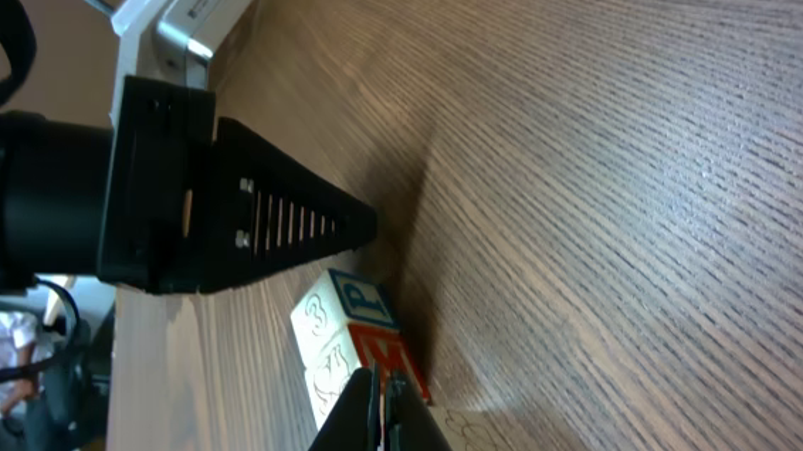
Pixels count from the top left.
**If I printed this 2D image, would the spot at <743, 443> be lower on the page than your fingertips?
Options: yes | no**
yes

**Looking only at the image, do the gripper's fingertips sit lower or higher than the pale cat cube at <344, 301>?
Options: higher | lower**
lower

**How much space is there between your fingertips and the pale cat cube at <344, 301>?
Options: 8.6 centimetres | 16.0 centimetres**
8.6 centimetres

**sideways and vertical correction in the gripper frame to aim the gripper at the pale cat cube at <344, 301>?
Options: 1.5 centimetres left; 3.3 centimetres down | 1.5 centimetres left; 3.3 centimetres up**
1.5 centimetres left; 3.3 centimetres down

